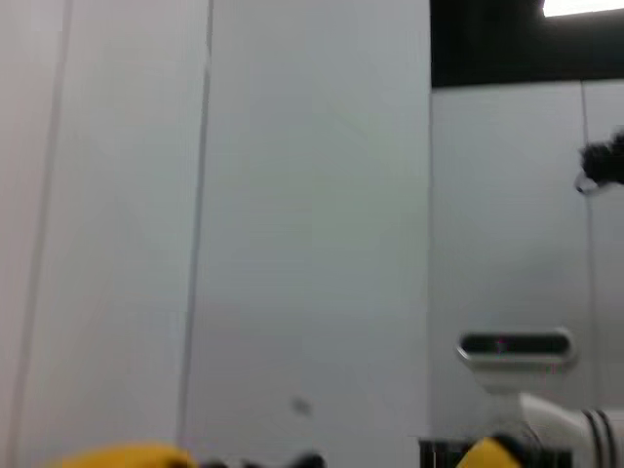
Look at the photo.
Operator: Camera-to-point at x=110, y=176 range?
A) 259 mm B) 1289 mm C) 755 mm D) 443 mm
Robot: C
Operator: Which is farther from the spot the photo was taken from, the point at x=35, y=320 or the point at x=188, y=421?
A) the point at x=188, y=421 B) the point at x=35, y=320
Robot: A
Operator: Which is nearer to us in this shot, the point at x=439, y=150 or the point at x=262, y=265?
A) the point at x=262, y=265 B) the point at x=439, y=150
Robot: A
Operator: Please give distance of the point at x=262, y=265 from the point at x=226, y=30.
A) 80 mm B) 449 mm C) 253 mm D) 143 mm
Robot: B
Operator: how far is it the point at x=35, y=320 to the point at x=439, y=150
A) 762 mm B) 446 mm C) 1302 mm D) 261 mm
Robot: A
